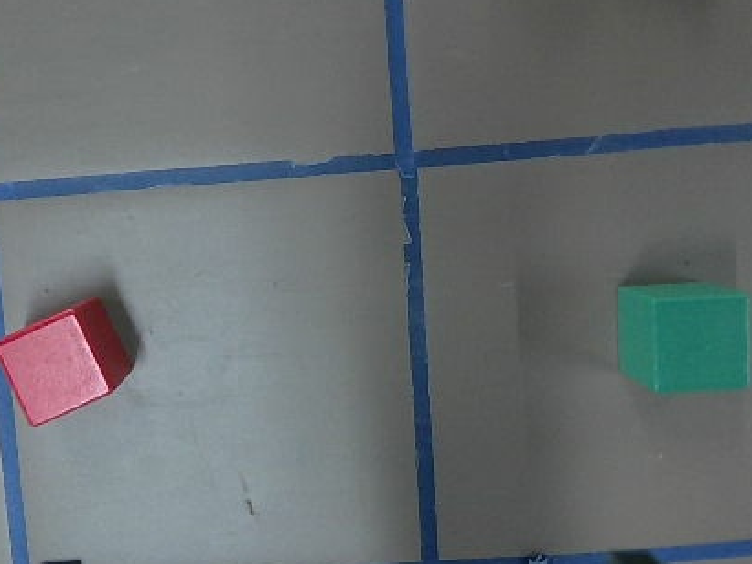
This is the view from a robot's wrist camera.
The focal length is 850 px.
**Which way does the green block @ <683, 339> slide in the picture if it's pulled away from the red block @ <63, 359>, left or right?**
right

**Which side of the frame, left or right, holds the red block @ <63, 359>?**
left

